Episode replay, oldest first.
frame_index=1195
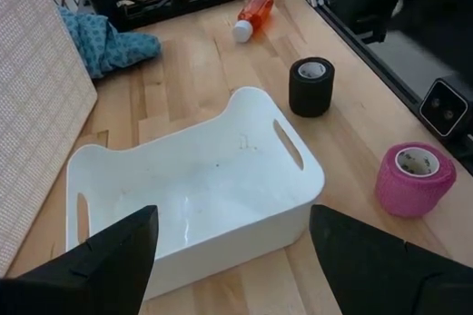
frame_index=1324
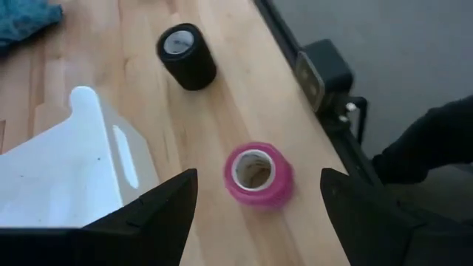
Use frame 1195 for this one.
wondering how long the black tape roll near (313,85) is Approximately 0.07 m.
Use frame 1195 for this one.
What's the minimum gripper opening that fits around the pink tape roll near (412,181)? It's about 0.05 m across.
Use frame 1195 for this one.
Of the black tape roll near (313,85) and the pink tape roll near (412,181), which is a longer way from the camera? That would be the black tape roll.
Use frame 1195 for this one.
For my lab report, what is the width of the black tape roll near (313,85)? About 0.05 m.
